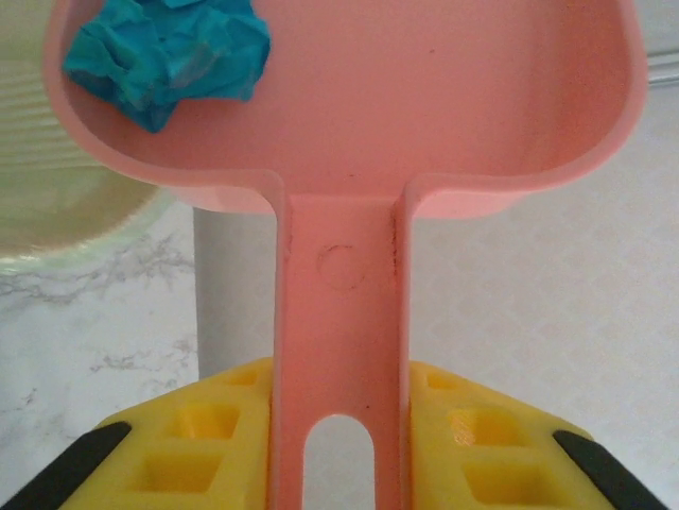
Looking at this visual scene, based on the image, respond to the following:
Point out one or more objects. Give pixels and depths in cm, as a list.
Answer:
- crumpled blue paper scrap (164, 53): 10.6 cm
- pink dustpan (340, 138): 12.0 cm

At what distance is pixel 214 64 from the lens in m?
0.114

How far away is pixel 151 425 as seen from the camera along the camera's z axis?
6.6cm

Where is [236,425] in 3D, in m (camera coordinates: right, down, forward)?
(-0.017, 0.029, 0.069)

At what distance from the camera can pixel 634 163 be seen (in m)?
0.556

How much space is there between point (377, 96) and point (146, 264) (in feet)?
1.675

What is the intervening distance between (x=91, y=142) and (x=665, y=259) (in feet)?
2.190

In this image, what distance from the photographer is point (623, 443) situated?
0.551m

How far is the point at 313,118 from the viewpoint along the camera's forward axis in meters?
0.121

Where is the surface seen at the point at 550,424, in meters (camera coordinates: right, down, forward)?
(0.034, 0.028, 0.067)

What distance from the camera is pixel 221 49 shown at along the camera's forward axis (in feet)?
0.370

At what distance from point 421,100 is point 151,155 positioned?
0.079m

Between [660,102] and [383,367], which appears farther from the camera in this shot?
[660,102]

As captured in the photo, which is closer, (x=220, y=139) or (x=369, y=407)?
(x=369, y=407)

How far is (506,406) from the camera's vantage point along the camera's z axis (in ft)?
0.237

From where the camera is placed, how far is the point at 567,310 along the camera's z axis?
574 mm

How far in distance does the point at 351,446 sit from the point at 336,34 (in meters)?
0.645

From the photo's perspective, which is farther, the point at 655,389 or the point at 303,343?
the point at 655,389
